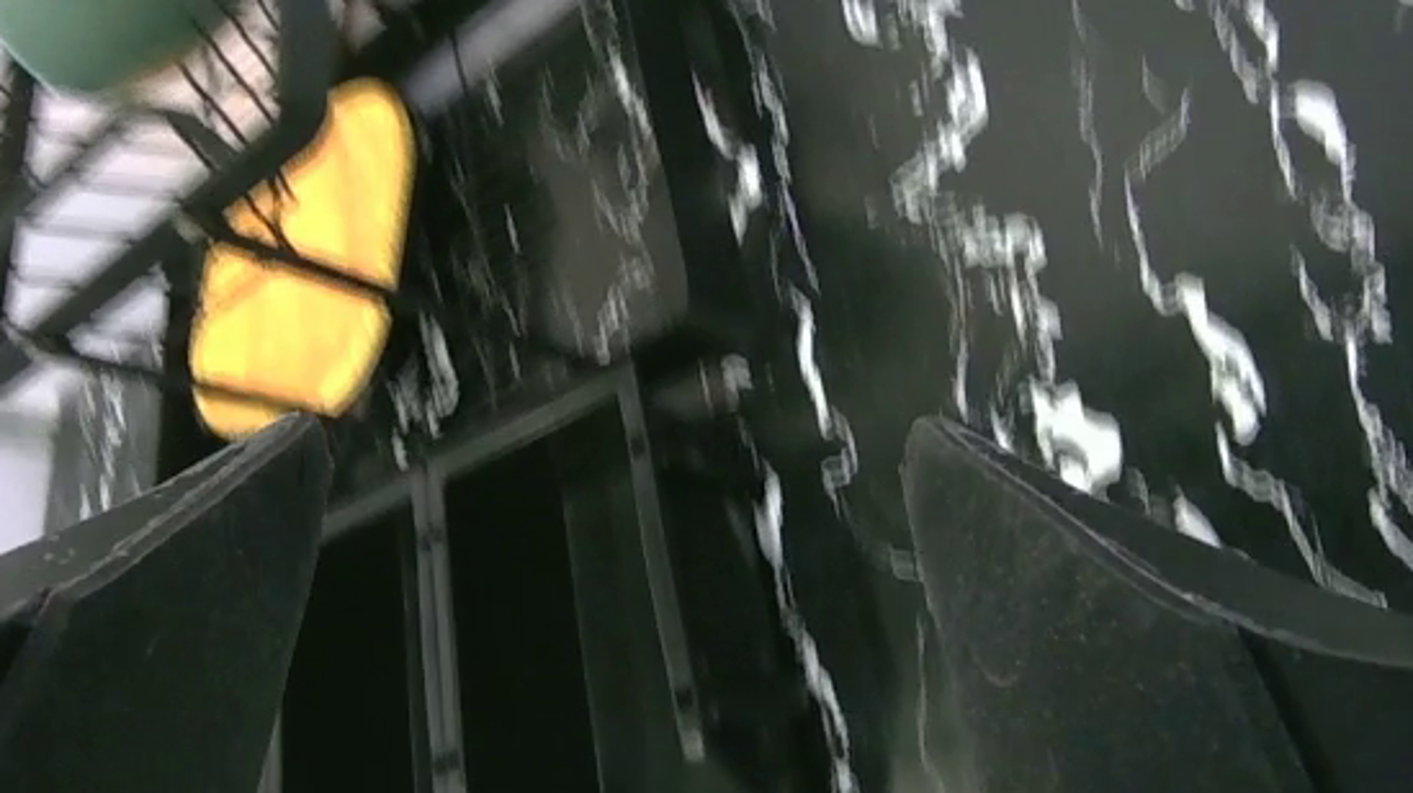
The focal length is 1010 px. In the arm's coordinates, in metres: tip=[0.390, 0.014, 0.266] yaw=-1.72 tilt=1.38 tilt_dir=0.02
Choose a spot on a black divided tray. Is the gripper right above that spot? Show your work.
Black divided tray: pixel (549, 699)
Going straight down, the gripper lands at: (1118, 624)
Error right in the image ~ -0.222 m
Error up in the image ~ -0.011 m
Image right, in the arm's axes = (cos(yaw), sin(yaw)) = (cos(-1.72), sin(-1.72)) = (-0.149, -0.989)
Image up, in the arm's axes = (-sin(yaw), cos(yaw)) = (0.989, -0.149)
Move = error right * image right + error up * image up = -0.222 * (-0.149, -0.989) + (-0.011) * (0.989, -0.149) = (0.022, 0.221) m
Target = tip + move = (0.390, 0.014) + (0.022, 0.221) = (0.412, 0.235) m
Length of the move = sqrt(0.022**2 + 0.221**2) = 0.222 m
Lined up (within 0.02 m)? 0.222 >= 0.02, so no
